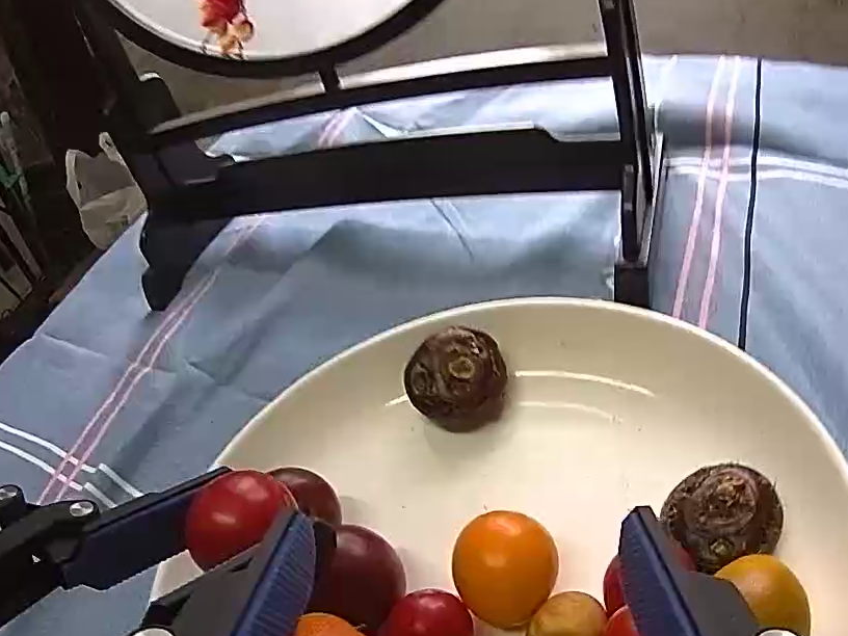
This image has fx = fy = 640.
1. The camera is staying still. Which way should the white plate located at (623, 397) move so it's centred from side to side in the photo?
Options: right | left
left
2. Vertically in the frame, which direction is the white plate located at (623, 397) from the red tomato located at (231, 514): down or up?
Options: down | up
up
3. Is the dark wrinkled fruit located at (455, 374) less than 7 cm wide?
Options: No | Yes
Yes
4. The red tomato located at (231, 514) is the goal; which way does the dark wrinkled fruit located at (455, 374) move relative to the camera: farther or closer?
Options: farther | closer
closer
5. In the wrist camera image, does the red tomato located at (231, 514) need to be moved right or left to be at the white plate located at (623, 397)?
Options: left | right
right
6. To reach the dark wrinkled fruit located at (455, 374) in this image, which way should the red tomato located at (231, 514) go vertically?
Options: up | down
up
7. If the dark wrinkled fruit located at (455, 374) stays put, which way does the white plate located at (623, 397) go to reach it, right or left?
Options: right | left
left
